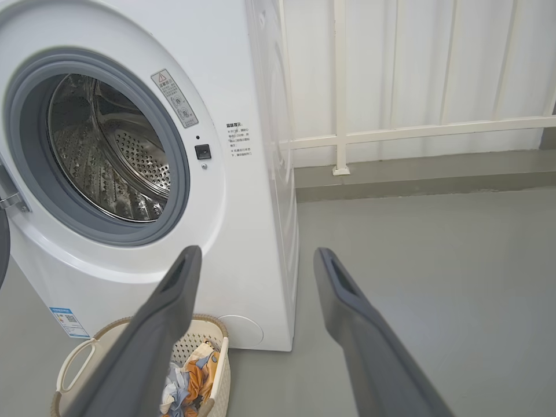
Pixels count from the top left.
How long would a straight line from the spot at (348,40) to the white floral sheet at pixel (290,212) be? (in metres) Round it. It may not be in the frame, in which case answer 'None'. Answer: None
Roughly how far is the spot at (424,187) from the spot at (9,311) in the actual scene? (in metres) Round it. Answer: 1.48 metres
Between the spot at (215,80) and the low kerb at pixel (457,174), how far is it? (in metres) Round it. It may not be in the frame, in which case answer 'None'. Answer: 1.08 metres
Point to a white railing, then give the depth in metres. It may not be in the frame, in which case answer 'None'. Answer: (428,127), 1.15 metres
